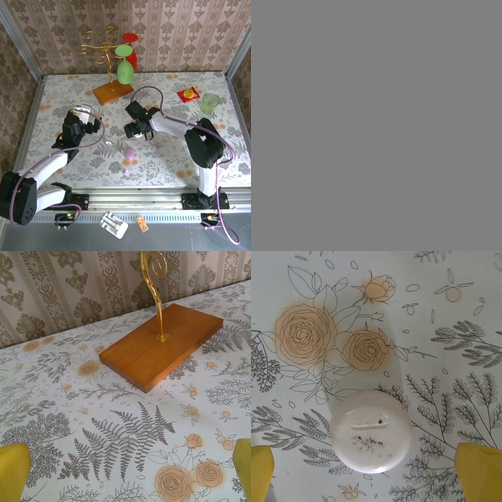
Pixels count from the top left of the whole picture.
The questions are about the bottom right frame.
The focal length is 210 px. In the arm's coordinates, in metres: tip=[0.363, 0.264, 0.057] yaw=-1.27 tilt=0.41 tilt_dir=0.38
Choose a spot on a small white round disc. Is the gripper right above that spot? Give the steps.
Small white round disc: at (371, 432)
Spot straight below the gripper: (365, 438)
Gap right in the picture ~ 0.003 m
Gap up in the picture ~ 0.004 m
Picture right, in the arm's axes = (cos(yaw), sin(yaw)) = (cos(-1.27), sin(-1.27)) = (0.296, -0.955)
Picture up, in the arm's axes = (-sin(yaw), cos(yaw)) = (0.955, 0.296)
Move = gap right * picture right + gap up * picture up = 0.003 * (0.296, -0.955) + 0.004 * (0.955, 0.296) = (0.005, -0.002) m
Target = tip + move = (0.363, 0.264) + (0.005, -0.002) = (0.368, 0.262) m
Distance to move = sqrt(0.005**2 + (-0.002)**2) = 0.005 m
Lined up (within 0.02 m)? 0.005 < 0.02, so yes
